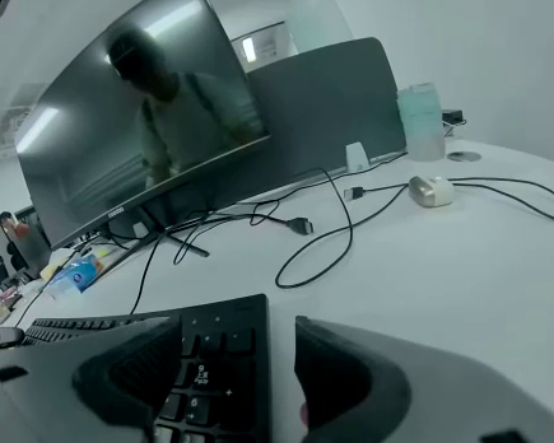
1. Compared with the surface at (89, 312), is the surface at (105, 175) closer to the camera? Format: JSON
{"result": false}
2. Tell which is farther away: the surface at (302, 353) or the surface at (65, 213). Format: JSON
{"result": "surface at (65, 213)"}
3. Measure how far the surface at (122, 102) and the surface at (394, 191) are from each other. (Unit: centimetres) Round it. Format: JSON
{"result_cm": 44}
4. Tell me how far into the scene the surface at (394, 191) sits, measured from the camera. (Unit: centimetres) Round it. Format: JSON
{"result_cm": 26}
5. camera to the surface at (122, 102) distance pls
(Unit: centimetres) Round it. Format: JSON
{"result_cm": 22}
